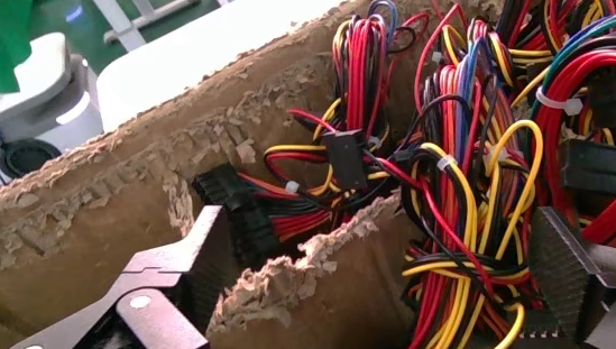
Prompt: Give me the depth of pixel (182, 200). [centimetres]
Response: Roughly 24.8 centimetres from the viewpoint.

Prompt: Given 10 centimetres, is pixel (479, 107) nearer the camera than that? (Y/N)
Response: N

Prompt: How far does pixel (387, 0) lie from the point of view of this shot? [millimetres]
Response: 217 millimetres.

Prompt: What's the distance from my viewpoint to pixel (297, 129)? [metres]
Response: Close to 0.257 metres.

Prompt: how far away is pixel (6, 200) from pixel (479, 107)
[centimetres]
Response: I get 21.0 centimetres.

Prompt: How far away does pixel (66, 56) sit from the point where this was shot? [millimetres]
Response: The camera is 1814 millimetres from pixel (66, 56).

